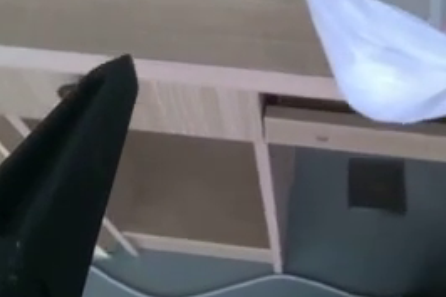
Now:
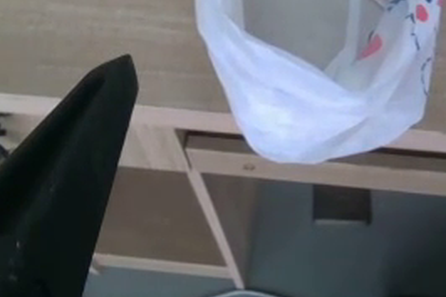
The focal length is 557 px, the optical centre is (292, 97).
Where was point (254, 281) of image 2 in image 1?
[291, 265]
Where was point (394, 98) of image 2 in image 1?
out of view
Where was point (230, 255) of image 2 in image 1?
[276, 236]
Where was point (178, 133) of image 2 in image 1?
[261, 100]
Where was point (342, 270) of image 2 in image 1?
[378, 257]
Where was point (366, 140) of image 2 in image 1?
out of view
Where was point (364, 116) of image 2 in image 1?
out of view
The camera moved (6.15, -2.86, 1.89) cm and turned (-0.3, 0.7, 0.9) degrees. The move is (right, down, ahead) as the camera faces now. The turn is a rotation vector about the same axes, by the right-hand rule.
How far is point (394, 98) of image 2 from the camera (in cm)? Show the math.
In image 1: out of view, so can't triangulate
Depth by eye ≈ 34.5 cm
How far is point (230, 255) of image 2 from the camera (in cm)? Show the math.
In image 1: (276, 236)
Lens distortion: small
Corrected for the turn = (276, 236) rotated by (0.3, -0.7, -0.9) degrees = (271, 233)
Shift in x = 271 − 230 = 41 px
Pixels from centre = 271 − 292 = -21 px
Depth = (focal length × move right − pixels from centre × move ahead) / shift = (557 × 6.15 − (-21) × 1.89) / 41 = (3425.55 − (-39.69)) / 41 = 3465.24 / 41 = 84.5 cm
